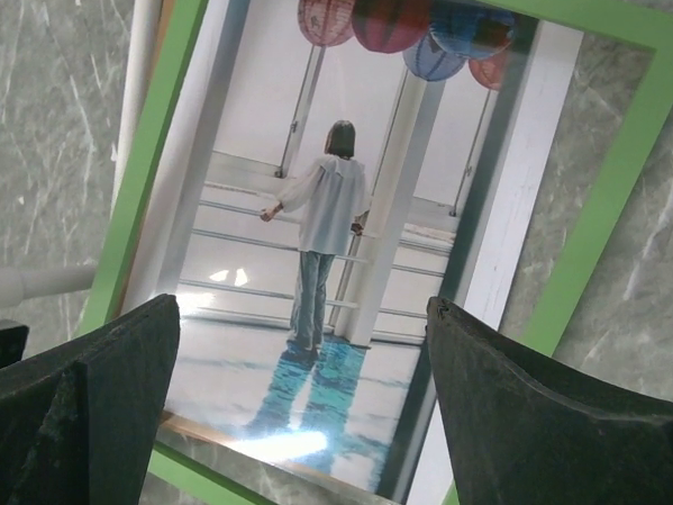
Operator: The point at <429, 377> — depth? Answer in millimeters. Just the number.
Robot: 372
Operator: Which object lies further away from the lens, the point at <579, 208> or the point at <108, 264>?
Robot: point at <108, 264>
Operator: the point at <652, 188> further than 600 mm from cam
True or false?
Robot: false
Operator: how far away is the point at <47, 83> from the camera in this shot
Answer in millimeters. Just the number.
Robot: 572
Operator: what depth is the point at <326, 486> at
Answer in millimeters. Just the number.
Robot: 413
Operator: Tell me the distance between the point at <652, 188> and the point at <47, 83>. Answer in millimeters. Just the number.
Robot: 630
Operator: Tell me how far into the scene the point at <669, 17> sits, measured from the camera. Answer in millimeters. Just the number.
Robot: 296
Operator: The point at <108, 264> is how far from the point at <429, 377>? Answer in millimeters. Just the number.
Robot: 275
